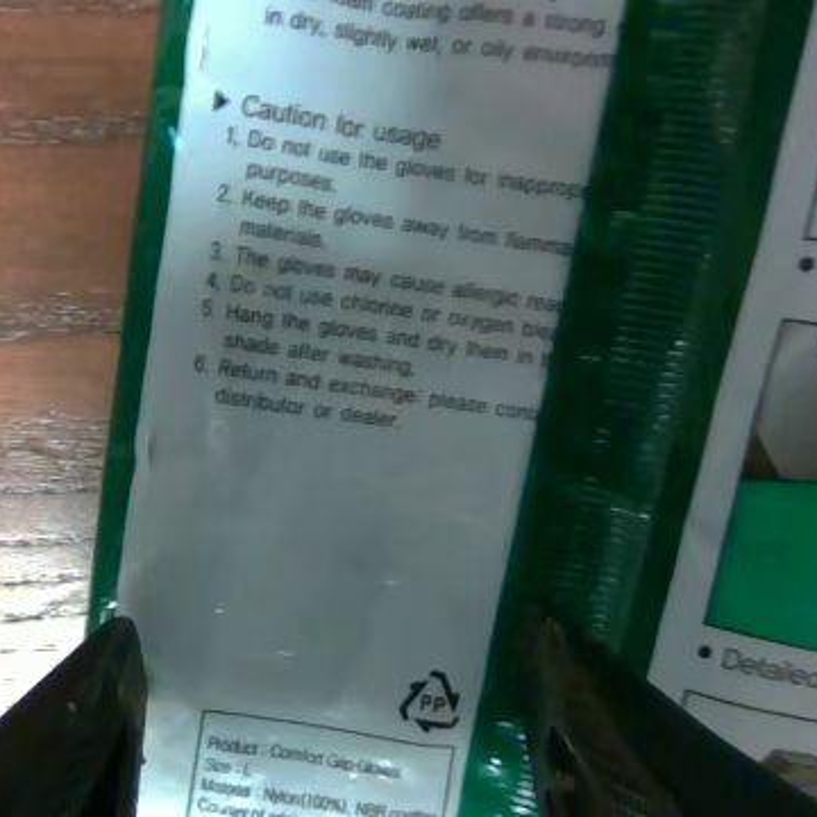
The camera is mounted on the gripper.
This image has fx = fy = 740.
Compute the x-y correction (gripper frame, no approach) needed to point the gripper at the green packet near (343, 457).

Right 4 mm / up 26 mm.

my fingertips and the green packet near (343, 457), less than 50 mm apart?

Yep.

